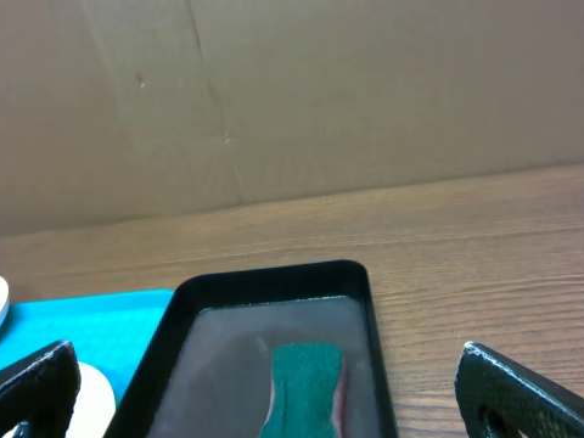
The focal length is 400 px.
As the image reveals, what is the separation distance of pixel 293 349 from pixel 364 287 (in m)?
0.10

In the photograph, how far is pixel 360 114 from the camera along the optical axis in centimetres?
56.5

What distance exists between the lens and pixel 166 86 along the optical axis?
56.5 cm

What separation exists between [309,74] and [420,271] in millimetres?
302

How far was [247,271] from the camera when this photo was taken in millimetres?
393

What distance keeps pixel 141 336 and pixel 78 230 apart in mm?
385

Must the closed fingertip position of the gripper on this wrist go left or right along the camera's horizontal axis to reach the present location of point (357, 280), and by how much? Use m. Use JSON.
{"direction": "right", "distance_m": 0.067}

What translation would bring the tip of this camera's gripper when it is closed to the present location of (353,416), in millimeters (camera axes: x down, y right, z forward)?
(104, 49, 185)

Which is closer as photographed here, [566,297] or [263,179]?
[566,297]

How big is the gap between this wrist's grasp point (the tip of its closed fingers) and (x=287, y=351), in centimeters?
22.0

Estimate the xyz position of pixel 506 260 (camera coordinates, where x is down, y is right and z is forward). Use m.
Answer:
(0.042, 0.214, 0.409)

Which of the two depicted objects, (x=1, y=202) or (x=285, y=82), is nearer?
(x=285, y=82)

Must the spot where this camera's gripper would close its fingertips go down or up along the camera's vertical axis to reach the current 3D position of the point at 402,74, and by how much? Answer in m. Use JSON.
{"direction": "up", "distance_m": 0.226}

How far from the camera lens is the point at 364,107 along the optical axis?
56.0 centimetres

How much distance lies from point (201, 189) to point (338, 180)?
0.737 ft

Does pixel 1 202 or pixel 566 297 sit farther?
pixel 1 202

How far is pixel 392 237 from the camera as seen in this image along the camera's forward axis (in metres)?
0.48

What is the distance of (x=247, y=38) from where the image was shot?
52.5 cm

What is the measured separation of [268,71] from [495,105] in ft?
1.02

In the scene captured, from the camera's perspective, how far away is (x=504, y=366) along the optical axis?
0.266 ft

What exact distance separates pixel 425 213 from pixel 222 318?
0.29 m

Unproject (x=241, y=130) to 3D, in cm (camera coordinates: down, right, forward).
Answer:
(-13.3, -7.7, 59.1)

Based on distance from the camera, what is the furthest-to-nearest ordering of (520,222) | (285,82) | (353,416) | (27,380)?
(285,82), (520,222), (353,416), (27,380)

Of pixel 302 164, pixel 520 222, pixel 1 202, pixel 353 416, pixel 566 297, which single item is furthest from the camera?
pixel 1 202

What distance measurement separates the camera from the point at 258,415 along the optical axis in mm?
291

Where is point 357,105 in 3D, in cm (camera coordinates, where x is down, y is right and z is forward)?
(-15.9, 9.0, 55.9)

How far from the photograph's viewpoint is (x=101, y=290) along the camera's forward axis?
489 mm
